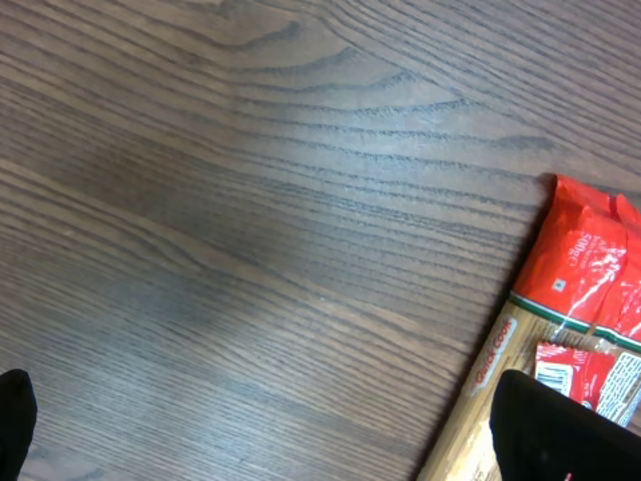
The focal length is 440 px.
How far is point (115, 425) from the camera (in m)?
0.27
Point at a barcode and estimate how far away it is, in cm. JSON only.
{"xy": [558, 374], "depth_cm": 21.3}
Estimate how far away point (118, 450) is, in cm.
26.9
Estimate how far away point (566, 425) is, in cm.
6.9
